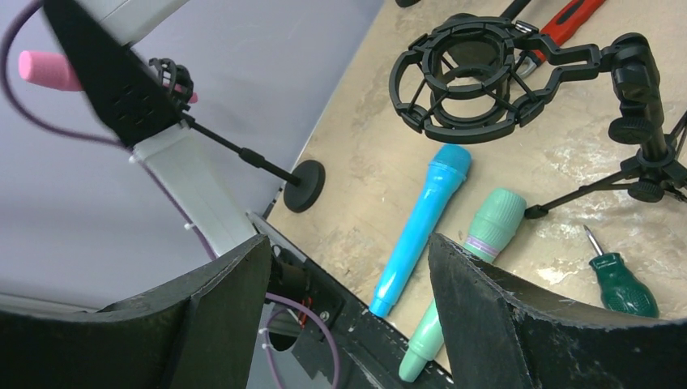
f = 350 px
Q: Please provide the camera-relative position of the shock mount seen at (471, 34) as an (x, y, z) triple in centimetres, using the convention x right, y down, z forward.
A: 7.3, -10.0, 21.2
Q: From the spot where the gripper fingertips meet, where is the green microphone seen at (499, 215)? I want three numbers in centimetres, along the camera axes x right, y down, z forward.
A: 15.6, -1.0, 21.5
